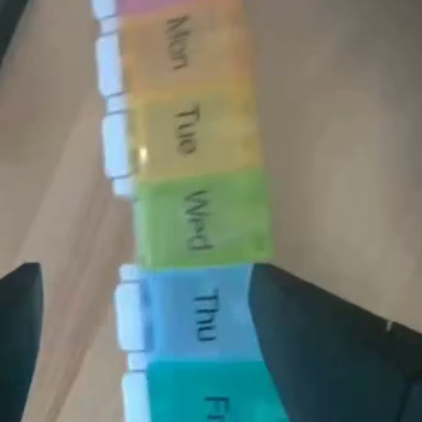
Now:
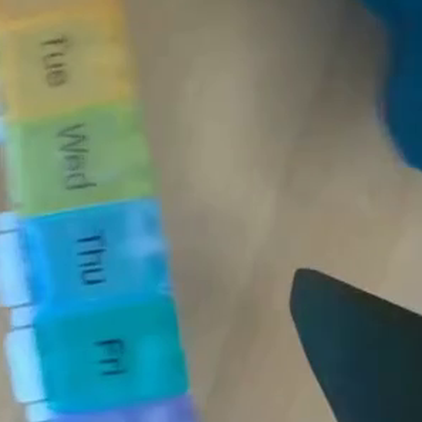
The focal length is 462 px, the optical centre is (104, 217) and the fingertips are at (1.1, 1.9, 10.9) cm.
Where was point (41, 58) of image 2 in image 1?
[174, 129]
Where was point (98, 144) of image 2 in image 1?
[220, 209]
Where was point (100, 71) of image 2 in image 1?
[227, 142]
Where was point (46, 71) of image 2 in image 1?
[177, 140]
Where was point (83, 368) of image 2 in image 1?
[190, 420]
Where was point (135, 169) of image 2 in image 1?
[254, 236]
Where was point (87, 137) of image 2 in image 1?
[210, 202]
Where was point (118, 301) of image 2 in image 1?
[227, 360]
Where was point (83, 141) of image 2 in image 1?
[205, 205]
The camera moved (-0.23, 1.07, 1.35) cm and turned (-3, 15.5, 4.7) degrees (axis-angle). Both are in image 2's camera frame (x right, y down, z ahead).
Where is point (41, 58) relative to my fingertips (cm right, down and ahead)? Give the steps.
Match in image 1: (174, 129)
Lens distortion: small
Without the rotation = (174, 129) rotated by (3, -15.5, -4.7) degrees = (40, 103)
Shift in y = 103 - 58 = 45 px
Pixels from centre = 103 - 217 = -114 px
Depth = (focal length * move down - pixels from centre * move ahead) / shift = (462 * 1.07 - (-114) * 1.35) / 45 = (494.34 - (-153.9)) / 45 = 648.24 / 45 = 14.4 cm
Right of the camera = (x - centre x) * depth / focal length = (41 - 104) * 14.4 / 462 = -2.0 cm
Down from the camera = (y - centre y) * depth / focal length = (58 - 217) * 14.4 / 462 = -5.0 cm
Offset = (right, down, depth) - fingertips = (-2.0, -5.0, 14.4) - (1.1, 1.9, 10.9) = (-3.1, -6.9, 3.5) cm
Between the fingers? no
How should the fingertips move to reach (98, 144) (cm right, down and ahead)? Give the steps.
Match in image 1: (220, 209)
Lens distortion: small
Without the rotation = (220, 209) rotated by (3, -15.5, -4.7) degrees = (91, 181)
Shift in y = 181 - 144 = 37 px
Pixels from centre = 181 - 217 = -36 px
Depth = (focal length * move down - pixels from centre * move ahead) / shift = (462 * 1.07 - (-36) * 1.35) / 37 = (494.34 - (-48.6)) / 37 = 542.94 / 37 = 14.7 cm
Right of the camera = (x - centre x) * depth / focal length = (98 - 104) * 14.7 / 462 = -0.2 cm
Down from the camera = (y - centre y) * depth / focal length = (144 - 217) * 14.7 / 462 = -2.3 cm
Offset = (right, down, depth) - fingertips = (-0.2, -2.3, 14.7) - (1.1, 1.9, 10.9) = (-1.3, -4.2, 3.8) cm
Between the fingers? no
